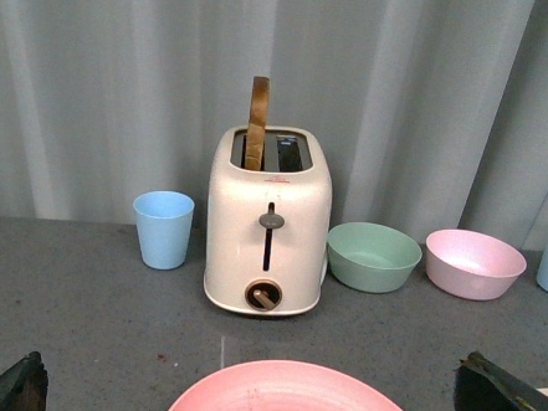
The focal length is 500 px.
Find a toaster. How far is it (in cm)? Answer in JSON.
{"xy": [267, 212], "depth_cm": 49.0}
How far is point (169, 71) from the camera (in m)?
0.647
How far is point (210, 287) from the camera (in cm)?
57.2
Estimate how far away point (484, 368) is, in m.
0.092
